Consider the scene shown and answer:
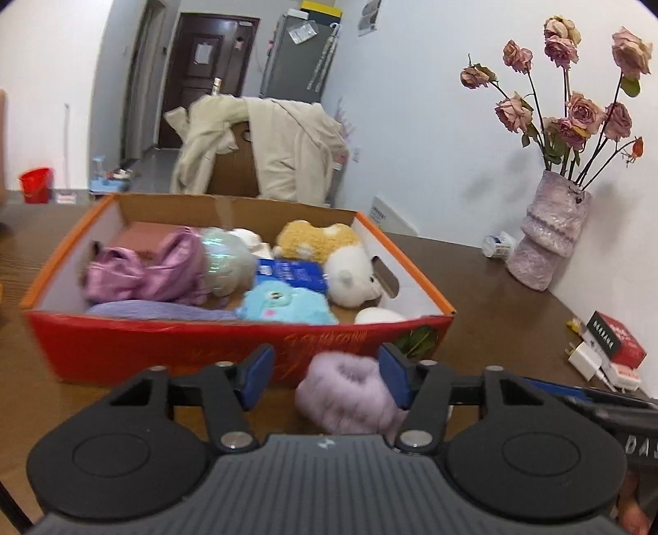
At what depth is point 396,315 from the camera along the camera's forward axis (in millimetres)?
262

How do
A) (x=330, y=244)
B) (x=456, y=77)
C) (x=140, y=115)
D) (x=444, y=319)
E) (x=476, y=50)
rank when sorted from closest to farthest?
(x=444, y=319) → (x=330, y=244) → (x=476, y=50) → (x=456, y=77) → (x=140, y=115)

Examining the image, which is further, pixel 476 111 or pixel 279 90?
pixel 279 90

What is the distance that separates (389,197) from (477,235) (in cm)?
58.4

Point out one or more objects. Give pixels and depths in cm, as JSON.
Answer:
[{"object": "tan plush", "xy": [317, 240], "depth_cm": 35.8}, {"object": "white plush", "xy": [354, 280], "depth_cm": 31.8}, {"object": "small white bottle", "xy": [500, 245], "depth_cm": 60.5}, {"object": "beige coat", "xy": [263, 148], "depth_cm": 89.7}, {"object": "blue plush", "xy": [284, 305], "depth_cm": 25.5}, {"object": "red cardboard box", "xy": [165, 350], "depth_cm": 16.7}]

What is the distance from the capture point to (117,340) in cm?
15.1

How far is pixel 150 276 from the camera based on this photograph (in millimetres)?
224

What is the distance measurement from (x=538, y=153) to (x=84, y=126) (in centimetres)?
286.9

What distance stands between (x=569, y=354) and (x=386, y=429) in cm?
38.9

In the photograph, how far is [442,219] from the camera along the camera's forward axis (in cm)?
99.0

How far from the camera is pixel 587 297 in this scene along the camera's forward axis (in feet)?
1.563

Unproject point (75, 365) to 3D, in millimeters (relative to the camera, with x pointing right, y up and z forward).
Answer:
(-174, -62, 151)

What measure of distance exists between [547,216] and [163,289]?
24.84 inches

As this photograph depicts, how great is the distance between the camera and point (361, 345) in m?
0.214

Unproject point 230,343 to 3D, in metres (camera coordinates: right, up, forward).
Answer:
(-0.059, -0.042, 0.179)

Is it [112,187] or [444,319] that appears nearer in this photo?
[444,319]

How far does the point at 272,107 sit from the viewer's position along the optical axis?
0.870 meters

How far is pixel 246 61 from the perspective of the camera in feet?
11.331
